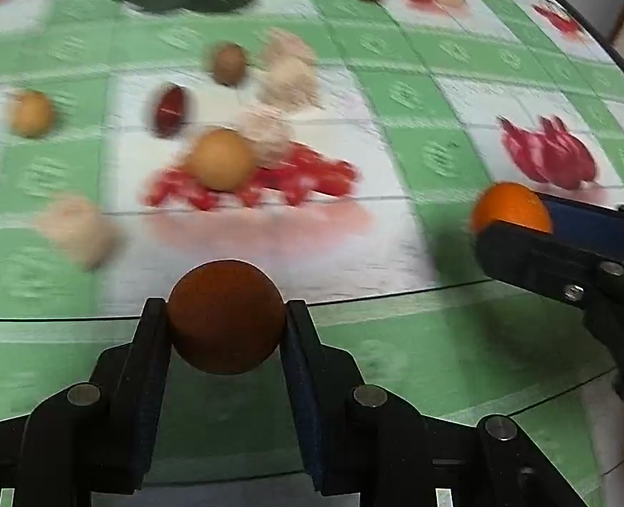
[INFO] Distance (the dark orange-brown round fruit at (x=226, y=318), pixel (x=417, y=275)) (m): 0.103
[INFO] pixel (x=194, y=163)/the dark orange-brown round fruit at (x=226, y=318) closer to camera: dark orange-brown round fruit at (x=226, y=318)
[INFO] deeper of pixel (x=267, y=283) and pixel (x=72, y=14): pixel (x=72, y=14)
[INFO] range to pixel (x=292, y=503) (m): 0.130
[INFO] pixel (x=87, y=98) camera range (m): 0.199
